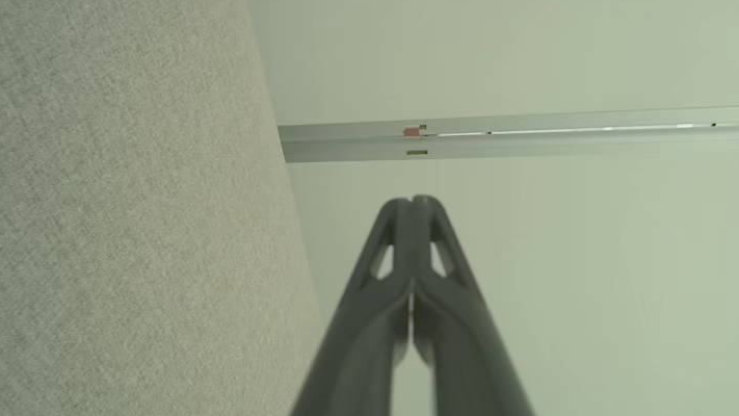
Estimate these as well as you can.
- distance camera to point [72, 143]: 21 cm
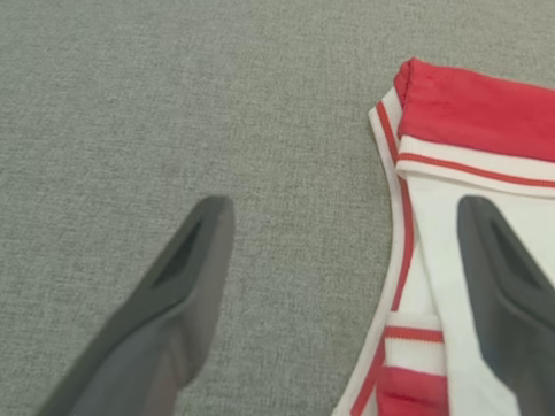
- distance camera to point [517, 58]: 28 cm
